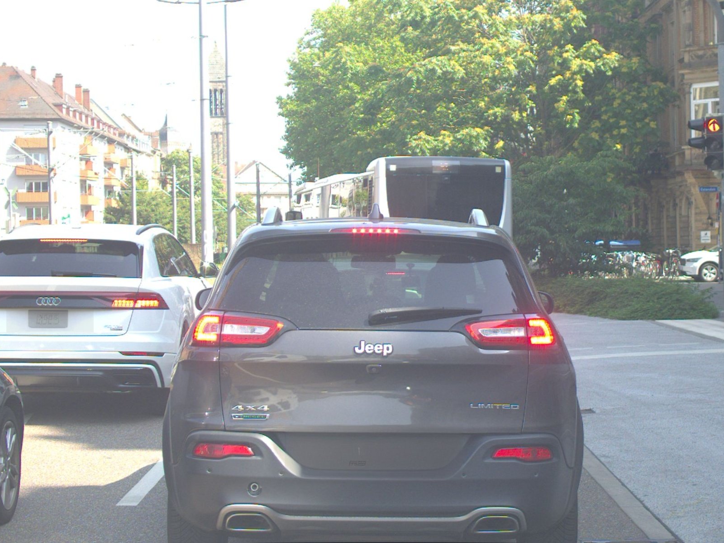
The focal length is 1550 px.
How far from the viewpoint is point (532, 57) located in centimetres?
6181

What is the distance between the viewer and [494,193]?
27055 millimetres

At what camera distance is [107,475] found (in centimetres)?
1016

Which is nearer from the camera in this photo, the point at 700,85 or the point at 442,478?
the point at 442,478

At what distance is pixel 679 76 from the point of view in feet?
226

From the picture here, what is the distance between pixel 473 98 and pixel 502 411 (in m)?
60.2

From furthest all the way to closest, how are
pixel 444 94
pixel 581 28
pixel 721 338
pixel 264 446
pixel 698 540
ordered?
pixel 444 94, pixel 581 28, pixel 721 338, pixel 698 540, pixel 264 446

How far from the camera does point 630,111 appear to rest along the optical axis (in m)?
62.9

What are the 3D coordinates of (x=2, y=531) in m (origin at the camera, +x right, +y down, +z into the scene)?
(-1.90, 1.36, 8.20)

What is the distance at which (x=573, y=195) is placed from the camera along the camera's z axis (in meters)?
34.8

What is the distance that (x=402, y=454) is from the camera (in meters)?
6.34

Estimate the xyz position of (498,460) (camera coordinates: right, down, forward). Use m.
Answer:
(0.55, 0.75, 6.18)

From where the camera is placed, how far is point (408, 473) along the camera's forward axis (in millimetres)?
6239

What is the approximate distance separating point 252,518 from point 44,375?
668 centimetres

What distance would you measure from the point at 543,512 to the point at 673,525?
252 centimetres

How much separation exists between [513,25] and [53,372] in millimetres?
52617

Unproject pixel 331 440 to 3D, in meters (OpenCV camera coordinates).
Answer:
(-0.12, 0.68, 6.23)

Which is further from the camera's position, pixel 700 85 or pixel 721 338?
pixel 700 85

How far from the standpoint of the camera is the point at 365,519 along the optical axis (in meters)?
6.16

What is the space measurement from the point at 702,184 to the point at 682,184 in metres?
5.73

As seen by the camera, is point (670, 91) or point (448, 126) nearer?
point (670, 91)

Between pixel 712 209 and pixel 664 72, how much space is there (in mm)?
9831

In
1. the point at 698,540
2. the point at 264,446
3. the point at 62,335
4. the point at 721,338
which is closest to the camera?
the point at 264,446
